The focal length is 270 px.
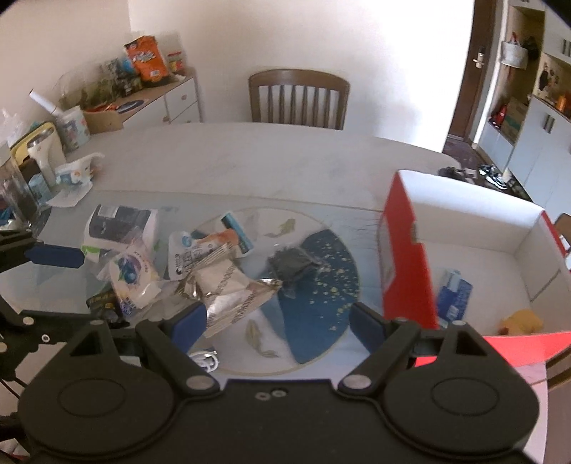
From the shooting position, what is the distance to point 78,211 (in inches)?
16.52

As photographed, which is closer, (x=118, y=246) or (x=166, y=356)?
(x=166, y=356)

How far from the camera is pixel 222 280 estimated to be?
0.884 feet

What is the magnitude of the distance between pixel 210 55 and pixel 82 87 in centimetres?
62.3

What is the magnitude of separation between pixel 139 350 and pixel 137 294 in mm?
211

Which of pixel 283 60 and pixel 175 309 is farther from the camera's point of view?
pixel 283 60

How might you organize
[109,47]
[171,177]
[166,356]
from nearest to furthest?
[166,356] < [171,177] < [109,47]

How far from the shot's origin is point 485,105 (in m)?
1.933

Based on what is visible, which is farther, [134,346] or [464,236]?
[464,236]

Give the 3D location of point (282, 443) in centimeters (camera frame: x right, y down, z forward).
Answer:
(0.0, 3.7, 3.9)

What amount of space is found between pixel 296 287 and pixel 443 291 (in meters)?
0.187

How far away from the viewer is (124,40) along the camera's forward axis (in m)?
0.861

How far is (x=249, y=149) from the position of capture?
0.539 m

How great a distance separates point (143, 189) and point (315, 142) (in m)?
0.375

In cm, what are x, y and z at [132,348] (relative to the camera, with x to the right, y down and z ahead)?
(-5.3, 3.8, 8.0)

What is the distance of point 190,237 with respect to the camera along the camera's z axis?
0.350 m

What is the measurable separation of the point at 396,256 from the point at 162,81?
1.190 meters

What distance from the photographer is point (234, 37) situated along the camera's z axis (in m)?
0.936

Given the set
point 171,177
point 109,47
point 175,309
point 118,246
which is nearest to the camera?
point 175,309

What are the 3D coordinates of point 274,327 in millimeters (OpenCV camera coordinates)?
(-6, 90, 281)

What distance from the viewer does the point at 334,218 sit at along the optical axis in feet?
1.298

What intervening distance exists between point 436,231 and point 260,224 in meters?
0.264

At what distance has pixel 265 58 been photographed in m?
1.014
